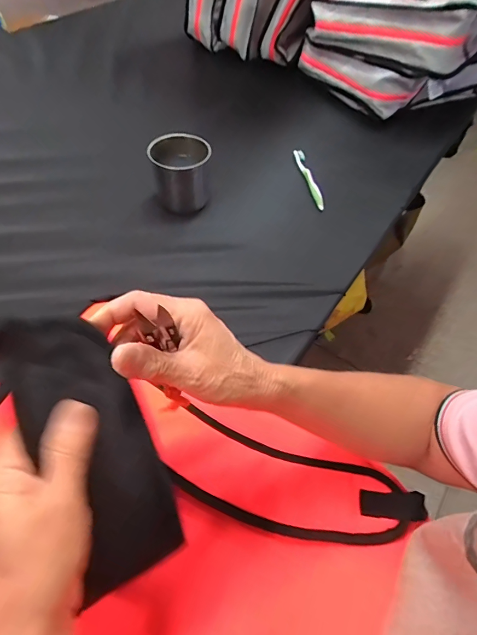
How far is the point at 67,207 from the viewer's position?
0.68m

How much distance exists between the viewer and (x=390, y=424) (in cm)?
34.9

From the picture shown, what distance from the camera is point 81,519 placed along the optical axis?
0.21m

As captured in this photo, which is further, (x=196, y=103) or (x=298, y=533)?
(x=196, y=103)

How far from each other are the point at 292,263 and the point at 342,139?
0.57m

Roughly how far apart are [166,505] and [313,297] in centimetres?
39.9

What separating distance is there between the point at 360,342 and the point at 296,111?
2.685 feet

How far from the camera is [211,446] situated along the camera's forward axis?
1.333ft

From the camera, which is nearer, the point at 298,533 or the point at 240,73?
the point at 298,533

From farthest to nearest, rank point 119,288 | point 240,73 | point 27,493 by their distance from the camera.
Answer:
point 240,73 → point 119,288 → point 27,493

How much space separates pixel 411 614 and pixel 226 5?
121.8 centimetres

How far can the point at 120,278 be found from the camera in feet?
1.90

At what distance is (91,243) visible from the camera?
24.69 inches

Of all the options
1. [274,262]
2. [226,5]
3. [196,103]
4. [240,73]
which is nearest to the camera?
[274,262]

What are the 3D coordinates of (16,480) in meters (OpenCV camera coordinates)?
(-0.126, 0.092, 0.219)

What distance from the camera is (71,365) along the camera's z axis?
0.820 ft

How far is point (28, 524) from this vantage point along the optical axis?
0.20m

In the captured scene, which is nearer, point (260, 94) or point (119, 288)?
point (119, 288)

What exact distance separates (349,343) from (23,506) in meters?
1.34

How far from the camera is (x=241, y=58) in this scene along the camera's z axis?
1.08 m

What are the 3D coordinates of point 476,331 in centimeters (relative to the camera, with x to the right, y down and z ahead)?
(98.4, 5.8, 159.6)

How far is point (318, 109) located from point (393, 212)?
50.7 centimetres

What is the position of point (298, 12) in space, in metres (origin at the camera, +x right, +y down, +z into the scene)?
(0.137, -0.701, 0.885)
